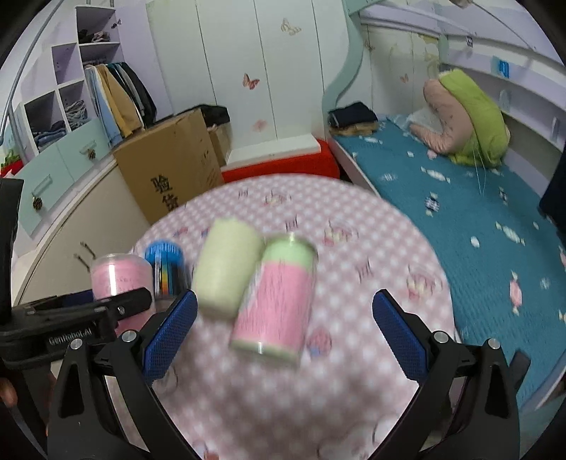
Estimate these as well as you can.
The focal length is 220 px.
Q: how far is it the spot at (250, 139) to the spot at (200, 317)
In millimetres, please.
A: ~1551 mm
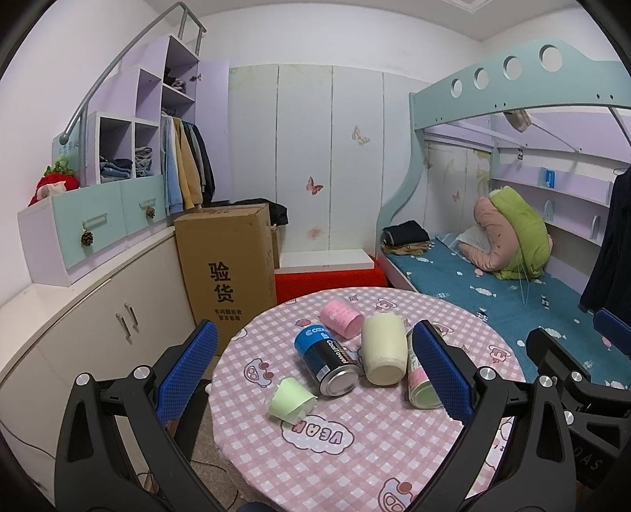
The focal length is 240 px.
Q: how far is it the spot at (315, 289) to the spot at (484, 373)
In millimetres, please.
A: ~1510 mm
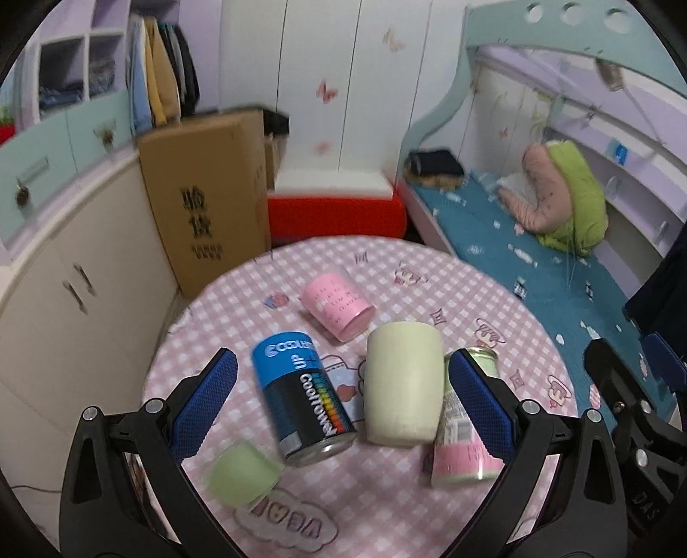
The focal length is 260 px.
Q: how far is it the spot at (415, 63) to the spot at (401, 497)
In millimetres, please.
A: ~1734 mm
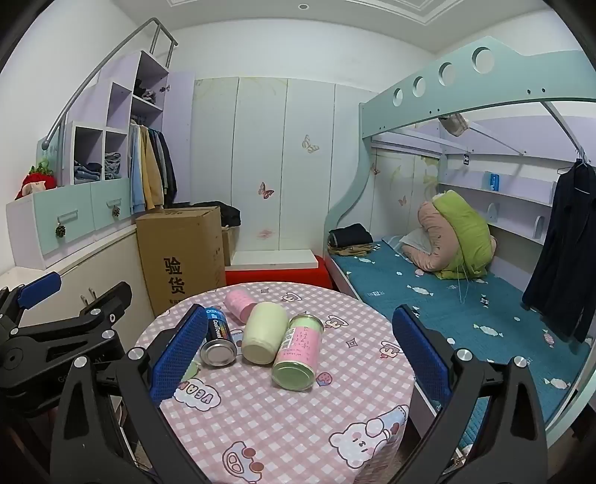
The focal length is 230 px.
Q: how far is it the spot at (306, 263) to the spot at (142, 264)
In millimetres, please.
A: ~1105 mm
